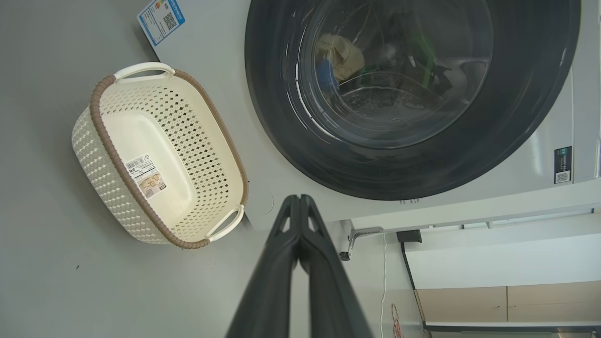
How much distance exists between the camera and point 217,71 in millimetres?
497

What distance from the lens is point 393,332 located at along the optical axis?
2037 millimetres

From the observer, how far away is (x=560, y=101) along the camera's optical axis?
0.340m

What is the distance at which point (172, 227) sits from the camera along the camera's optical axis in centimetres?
47.9

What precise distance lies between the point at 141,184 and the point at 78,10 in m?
0.347

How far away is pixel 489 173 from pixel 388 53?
270 millimetres

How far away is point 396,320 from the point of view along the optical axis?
2.204 m

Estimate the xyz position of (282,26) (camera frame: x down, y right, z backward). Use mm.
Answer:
(-239, -29, -409)

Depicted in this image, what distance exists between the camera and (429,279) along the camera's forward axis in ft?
12.357

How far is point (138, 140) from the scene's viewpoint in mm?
470

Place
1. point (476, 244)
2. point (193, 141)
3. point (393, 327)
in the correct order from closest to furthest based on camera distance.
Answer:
1. point (193, 141)
2. point (393, 327)
3. point (476, 244)

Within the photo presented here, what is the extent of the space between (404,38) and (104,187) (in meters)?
0.521

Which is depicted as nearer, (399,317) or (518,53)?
(518,53)

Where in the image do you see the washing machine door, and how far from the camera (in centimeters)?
(393, 77), 43.5 centimeters

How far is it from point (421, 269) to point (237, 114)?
4150 mm

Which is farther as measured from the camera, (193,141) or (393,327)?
(393,327)

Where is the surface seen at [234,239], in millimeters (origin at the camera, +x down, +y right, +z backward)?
(188, -173, -648)

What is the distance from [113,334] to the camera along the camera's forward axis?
36.4 centimetres
